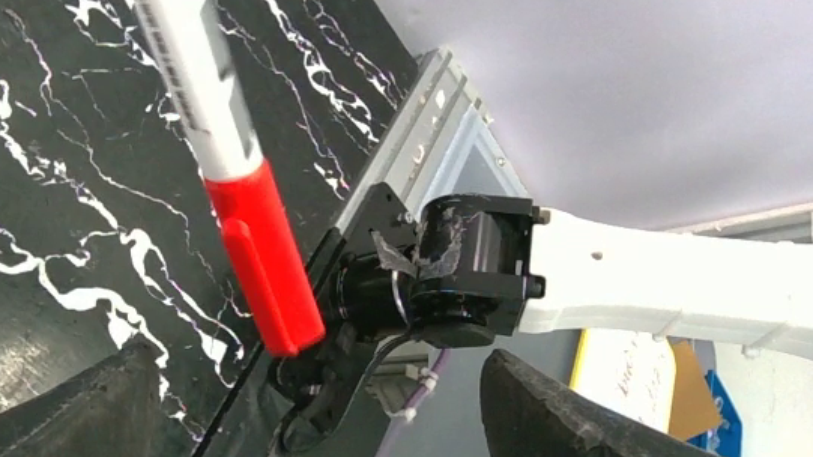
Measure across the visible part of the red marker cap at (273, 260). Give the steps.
Actual span ≈ 1.2 cm
Edges: (236, 273), (299, 251)
Apparent span = √((299 − 236)² + (273 − 251)²) = 67 px
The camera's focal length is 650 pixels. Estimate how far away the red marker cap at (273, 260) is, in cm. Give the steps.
Distance = focal length × actual span ÷ apparent span = 650 × 1.2 ÷ 67 = 11.6 cm
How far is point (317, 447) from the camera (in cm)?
44.3
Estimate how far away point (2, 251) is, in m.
0.317
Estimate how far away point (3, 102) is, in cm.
32.8
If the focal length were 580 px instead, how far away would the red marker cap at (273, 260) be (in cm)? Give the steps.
Distance = focal length × actual span ÷ apparent span = 580 × 1.2 ÷ 67 = 10.4 cm
